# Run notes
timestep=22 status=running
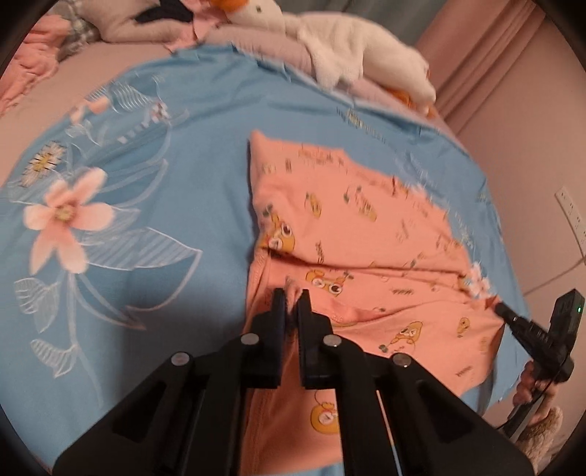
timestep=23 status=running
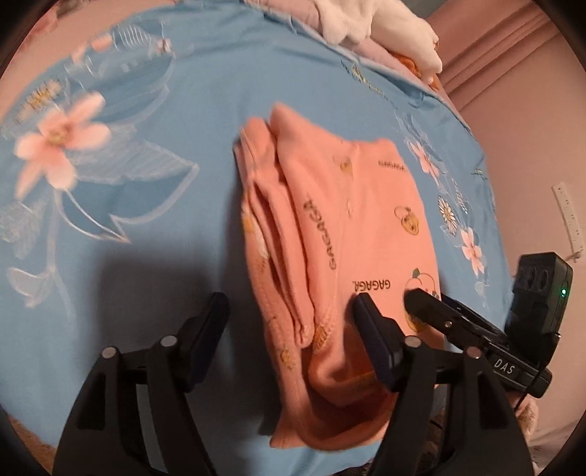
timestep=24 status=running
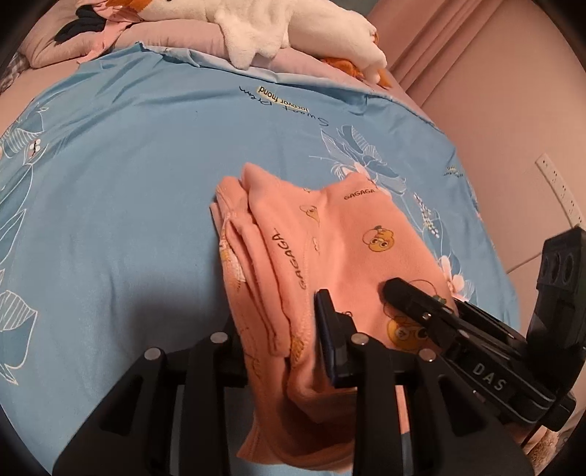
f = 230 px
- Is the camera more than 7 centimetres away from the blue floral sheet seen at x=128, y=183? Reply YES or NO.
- YES
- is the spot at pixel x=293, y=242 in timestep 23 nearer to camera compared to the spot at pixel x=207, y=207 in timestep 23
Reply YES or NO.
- YES
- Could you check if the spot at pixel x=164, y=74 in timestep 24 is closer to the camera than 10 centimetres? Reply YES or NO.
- NO
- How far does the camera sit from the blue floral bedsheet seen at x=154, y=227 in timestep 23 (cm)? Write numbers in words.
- Eleven centimetres
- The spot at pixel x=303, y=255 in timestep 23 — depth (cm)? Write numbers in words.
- Eleven centimetres
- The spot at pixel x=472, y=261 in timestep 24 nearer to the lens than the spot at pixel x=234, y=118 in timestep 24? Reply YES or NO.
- NO
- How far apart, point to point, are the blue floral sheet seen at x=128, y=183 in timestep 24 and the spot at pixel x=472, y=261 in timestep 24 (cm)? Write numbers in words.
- Fifty-seven centimetres
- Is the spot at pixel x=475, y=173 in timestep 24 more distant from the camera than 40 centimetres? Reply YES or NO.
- YES
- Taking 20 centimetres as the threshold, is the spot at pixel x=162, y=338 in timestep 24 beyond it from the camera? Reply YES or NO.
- NO
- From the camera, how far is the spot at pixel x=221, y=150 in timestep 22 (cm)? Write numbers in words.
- Twenty-one centimetres
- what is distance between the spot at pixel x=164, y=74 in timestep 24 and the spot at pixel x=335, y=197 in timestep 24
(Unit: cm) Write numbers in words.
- Thirty-five centimetres
